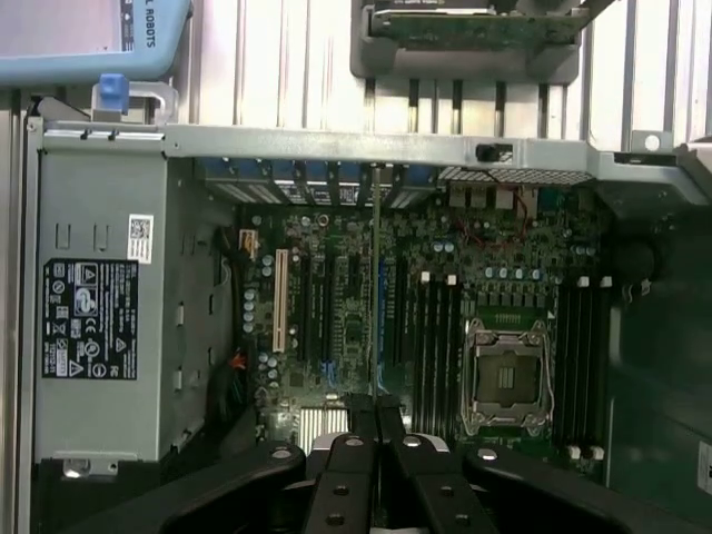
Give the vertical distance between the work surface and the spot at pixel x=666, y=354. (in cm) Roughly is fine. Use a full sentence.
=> The spot at pixel x=666, y=354 is 9 centimeters above the work surface.
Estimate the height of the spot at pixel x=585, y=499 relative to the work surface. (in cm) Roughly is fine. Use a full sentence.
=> Measured up from the work surface, the spot at pixel x=585, y=499 is at 31 centimeters.
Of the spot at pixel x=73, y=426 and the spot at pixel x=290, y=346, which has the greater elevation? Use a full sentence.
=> Of the spot at pixel x=73, y=426 and the spot at pixel x=290, y=346, the spot at pixel x=73, y=426 is higher.
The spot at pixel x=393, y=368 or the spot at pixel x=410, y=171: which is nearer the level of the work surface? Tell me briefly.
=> The one that's lower is the spot at pixel x=393, y=368.
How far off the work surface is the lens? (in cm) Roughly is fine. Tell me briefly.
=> The camera is 40 centimeters above the work surface.
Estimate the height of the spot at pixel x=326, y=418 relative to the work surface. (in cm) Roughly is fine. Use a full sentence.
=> Relative to the work surface, the height of the spot at pixel x=326, y=418 is 2 centimeters.
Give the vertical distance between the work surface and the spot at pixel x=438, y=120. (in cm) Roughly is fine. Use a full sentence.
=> The spot at pixel x=438, y=120 is 0 centimeters above the work surface.
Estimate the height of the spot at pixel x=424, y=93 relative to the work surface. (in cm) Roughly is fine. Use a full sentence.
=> Relative to the work surface, the height of the spot at pixel x=424, y=93 is 0 centimeters.
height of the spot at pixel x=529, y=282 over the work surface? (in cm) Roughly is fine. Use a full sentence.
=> The spot at pixel x=529, y=282 is 2 centimeters above the work surface.
